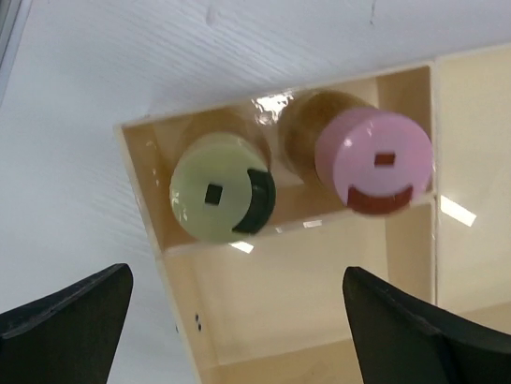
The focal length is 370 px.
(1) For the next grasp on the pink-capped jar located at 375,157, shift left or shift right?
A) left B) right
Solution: B) right
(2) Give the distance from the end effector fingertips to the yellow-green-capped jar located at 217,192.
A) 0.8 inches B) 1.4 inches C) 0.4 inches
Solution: B) 1.4 inches
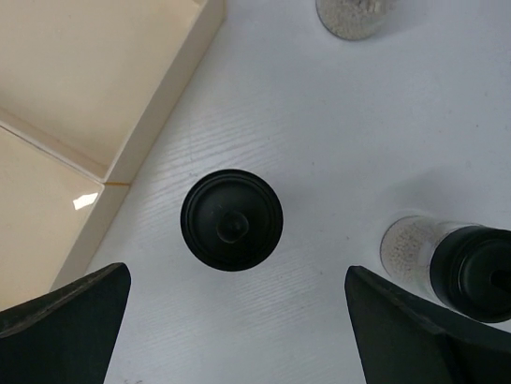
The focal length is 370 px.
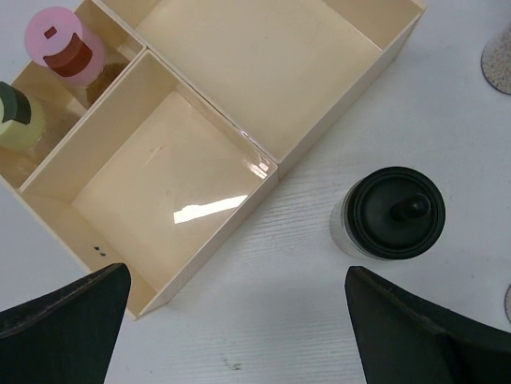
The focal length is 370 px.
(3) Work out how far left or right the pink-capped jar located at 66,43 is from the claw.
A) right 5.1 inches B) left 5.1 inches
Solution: B) left 5.1 inches
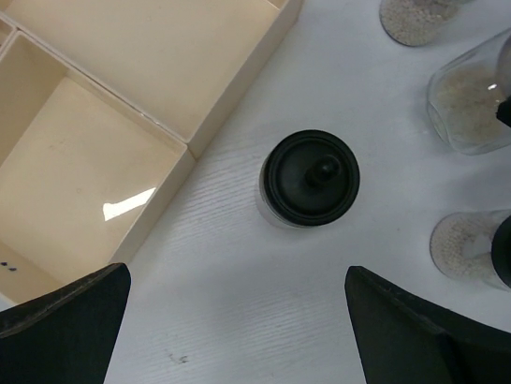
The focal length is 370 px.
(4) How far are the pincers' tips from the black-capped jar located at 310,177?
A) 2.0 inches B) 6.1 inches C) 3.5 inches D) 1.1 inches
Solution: C) 3.5 inches
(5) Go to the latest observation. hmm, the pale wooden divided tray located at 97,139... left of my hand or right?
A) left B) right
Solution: A) left
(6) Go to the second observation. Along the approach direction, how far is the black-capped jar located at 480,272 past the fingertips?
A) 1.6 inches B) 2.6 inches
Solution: A) 1.6 inches
